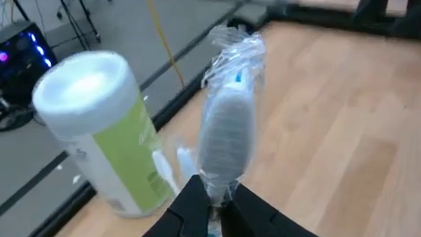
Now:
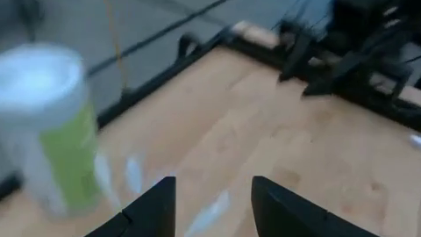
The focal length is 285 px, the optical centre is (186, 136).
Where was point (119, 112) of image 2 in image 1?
[177, 108]
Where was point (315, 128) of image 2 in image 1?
[406, 87]
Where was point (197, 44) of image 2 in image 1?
[247, 24]
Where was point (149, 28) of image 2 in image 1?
[198, 27]
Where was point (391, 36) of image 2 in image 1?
out of view
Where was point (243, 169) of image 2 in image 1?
[322, 147]
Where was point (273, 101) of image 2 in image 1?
[345, 66]
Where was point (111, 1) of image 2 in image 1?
[158, 10]
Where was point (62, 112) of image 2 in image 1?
[114, 109]
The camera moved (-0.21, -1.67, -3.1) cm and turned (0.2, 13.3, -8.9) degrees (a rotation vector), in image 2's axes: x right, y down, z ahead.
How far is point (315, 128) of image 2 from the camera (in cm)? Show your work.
Match in image 1: (406, 87)
Lens distortion: small
Corrected for the turn = (406, 87) rotated by (-0.2, -13.3, 8.9) degrees = (319, 120)
Shift in y = 120 - 128 = -8 px, too small to triangulate
Depth ~ 58.5 cm
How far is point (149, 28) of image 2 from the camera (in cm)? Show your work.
Match in image 1: (198, 27)
Lens distortion: small
Corrected for the turn = (198, 27) rotated by (-0.2, -13.3, 8.9) degrees = (148, 25)
Shift in y = 25 - 28 = -3 px, too small to triangulate
Depth ~ 254.9 cm
